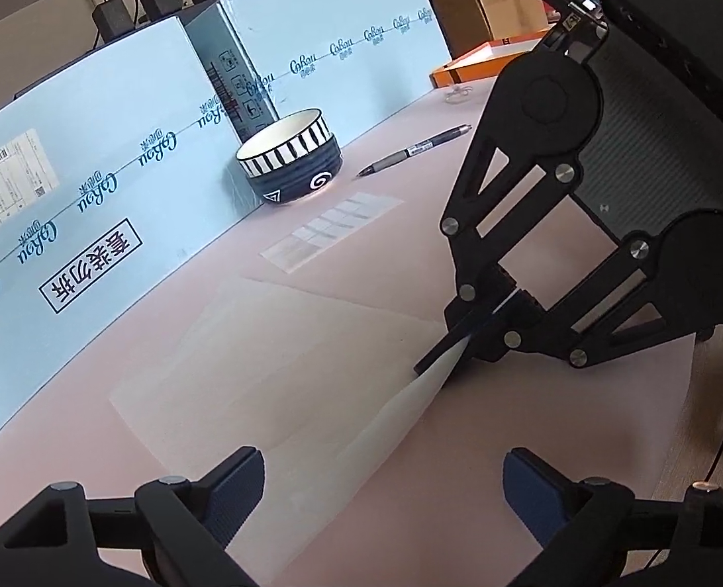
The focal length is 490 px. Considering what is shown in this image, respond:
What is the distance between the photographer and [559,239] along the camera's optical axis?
279mm

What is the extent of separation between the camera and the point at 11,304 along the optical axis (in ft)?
1.414

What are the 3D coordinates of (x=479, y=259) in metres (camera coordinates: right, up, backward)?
(0.046, 0.014, -0.191)

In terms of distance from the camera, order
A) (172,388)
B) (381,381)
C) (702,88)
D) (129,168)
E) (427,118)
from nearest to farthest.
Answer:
1. (702,88)
2. (381,381)
3. (172,388)
4. (129,168)
5. (427,118)

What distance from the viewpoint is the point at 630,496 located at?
8.8 centimetres

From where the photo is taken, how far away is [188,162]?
553 millimetres

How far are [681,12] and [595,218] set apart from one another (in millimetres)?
86

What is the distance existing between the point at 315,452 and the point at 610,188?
6.43 inches

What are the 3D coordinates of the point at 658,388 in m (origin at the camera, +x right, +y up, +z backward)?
(0.120, -0.036, -0.172)

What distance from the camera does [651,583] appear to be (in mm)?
51

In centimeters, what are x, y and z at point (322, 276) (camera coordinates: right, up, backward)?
(-2.8, 1.2, -36.2)

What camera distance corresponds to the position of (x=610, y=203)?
160 mm

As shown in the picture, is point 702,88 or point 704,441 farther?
point 704,441

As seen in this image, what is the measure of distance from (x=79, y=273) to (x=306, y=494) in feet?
1.381

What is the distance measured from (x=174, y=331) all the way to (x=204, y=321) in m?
0.036

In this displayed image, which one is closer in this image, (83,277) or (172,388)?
(172,388)

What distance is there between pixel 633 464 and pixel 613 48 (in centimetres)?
14.9

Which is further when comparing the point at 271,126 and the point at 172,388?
the point at 271,126

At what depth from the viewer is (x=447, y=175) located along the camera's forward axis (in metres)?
0.435

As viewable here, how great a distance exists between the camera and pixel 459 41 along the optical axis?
1.081 metres

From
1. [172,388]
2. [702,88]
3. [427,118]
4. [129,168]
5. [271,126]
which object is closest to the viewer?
[702,88]

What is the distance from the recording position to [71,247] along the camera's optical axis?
473 millimetres

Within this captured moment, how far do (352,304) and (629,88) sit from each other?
20.8 centimetres
